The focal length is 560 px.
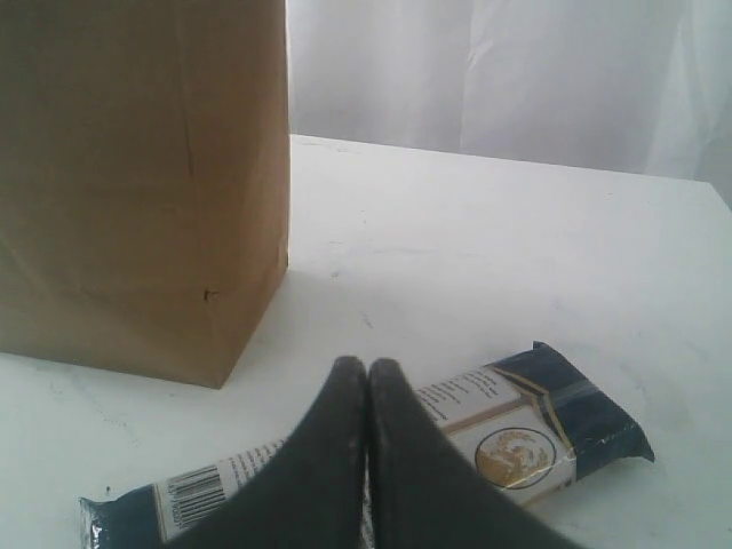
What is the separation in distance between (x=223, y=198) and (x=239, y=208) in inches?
0.61

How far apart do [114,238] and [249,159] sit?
84mm

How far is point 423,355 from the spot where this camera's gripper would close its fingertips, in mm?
288

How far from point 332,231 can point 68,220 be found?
0.272 meters

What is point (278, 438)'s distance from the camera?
1.098 ft

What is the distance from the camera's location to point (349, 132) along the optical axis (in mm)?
826

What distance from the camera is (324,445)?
0.082 m

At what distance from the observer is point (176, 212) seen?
0.974 feet

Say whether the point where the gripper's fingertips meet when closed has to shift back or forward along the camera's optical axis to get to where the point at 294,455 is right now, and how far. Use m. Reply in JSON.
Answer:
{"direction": "back", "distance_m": 0.041}

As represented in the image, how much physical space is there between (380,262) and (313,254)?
6.0 centimetres

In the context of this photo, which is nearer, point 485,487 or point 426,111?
point 485,487

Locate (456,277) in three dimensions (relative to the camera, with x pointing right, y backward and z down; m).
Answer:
(0.080, -0.488, 0.024)

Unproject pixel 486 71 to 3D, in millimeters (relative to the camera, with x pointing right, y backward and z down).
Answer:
(161, -747, -236)

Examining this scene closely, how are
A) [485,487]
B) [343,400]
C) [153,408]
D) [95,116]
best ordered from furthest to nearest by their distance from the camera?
[153,408] > [95,116] > [343,400] > [485,487]

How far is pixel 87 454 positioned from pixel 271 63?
0.239m

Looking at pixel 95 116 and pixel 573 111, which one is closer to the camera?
pixel 95 116

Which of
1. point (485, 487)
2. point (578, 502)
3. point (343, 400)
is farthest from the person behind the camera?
point (578, 502)

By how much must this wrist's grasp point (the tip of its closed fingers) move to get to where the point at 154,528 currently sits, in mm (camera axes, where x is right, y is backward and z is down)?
(-95, -139, 95)

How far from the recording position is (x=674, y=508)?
30.7cm

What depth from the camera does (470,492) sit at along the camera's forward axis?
0.071 m

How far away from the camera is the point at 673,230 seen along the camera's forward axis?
58.1 cm

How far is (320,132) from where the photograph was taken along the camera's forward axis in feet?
2.736

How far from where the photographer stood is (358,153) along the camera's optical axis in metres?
0.718

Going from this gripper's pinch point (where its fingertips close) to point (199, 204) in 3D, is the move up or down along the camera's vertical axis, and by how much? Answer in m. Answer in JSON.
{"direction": "up", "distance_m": 0.056}

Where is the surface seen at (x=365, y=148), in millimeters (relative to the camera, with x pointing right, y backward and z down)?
(1, -734, -133)

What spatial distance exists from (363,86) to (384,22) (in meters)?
0.089

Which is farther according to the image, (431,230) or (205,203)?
(431,230)
